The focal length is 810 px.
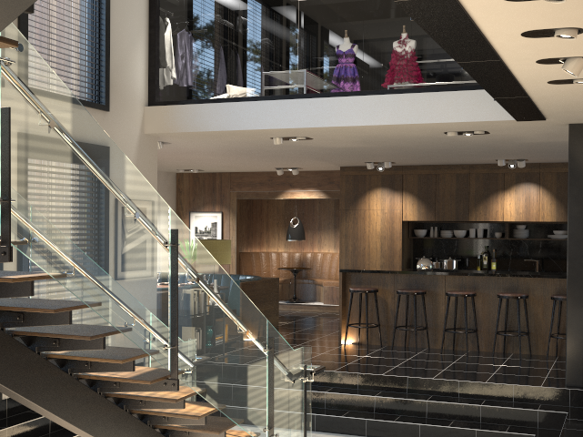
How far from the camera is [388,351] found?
10.4m

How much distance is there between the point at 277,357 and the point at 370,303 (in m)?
4.58

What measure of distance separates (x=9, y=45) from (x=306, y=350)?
4832mm

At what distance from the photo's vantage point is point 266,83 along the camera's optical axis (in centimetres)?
3134

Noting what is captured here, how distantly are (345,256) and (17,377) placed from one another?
393 inches

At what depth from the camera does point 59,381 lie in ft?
16.2

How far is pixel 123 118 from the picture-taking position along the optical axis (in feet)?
30.4

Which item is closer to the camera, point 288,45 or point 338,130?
point 338,130

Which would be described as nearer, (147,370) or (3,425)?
(147,370)

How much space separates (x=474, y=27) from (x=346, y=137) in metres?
5.40

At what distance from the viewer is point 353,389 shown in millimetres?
8869

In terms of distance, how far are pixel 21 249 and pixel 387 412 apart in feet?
17.8

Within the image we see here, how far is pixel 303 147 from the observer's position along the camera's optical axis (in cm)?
1107

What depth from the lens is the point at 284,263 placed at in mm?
16707

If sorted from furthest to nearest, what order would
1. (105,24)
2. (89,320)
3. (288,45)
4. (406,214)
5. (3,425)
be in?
(288,45), (406,214), (105,24), (3,425), (89,320)

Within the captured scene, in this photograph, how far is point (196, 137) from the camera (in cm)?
992

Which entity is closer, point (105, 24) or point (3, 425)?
point (3, 425)

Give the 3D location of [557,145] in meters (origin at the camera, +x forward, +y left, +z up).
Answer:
(10.24, -3.42, 0.94)

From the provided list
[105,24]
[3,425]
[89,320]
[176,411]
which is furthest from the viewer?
[105,24]

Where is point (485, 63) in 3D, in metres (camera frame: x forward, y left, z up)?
(5.19, -1.26, 1.00)

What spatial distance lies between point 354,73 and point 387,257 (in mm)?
18949

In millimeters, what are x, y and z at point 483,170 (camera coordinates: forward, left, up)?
(13317, -3198, 796)

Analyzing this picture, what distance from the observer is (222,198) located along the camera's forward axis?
16.2 m
